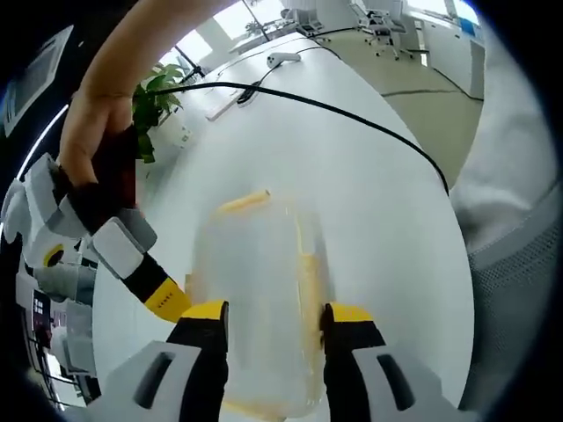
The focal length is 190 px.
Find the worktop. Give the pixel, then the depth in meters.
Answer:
[369,202], 0.185 meters

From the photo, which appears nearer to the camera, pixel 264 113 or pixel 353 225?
pixel 353 225

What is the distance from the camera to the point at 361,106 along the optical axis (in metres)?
0.252

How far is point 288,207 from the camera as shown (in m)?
0.228

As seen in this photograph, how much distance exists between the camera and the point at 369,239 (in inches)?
6.68

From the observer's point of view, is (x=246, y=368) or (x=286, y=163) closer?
(x=246, y=368)

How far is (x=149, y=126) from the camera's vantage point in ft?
1.157

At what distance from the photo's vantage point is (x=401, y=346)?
0.359ft

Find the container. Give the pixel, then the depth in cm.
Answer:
(259, 290), 19.7 cm

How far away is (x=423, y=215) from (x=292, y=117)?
0.905 ft

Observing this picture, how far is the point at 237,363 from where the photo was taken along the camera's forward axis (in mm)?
164

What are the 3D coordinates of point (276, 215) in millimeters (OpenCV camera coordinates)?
(-4, -2, 231)

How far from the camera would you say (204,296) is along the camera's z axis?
22.5cm

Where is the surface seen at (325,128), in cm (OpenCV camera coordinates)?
(7.1, -13.9, 26.3)

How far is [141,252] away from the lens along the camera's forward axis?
0.281 feet

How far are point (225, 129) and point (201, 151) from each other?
8.2cm

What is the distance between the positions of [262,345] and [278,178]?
21.4 cm

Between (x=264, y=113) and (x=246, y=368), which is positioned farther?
(x=264, y=113)
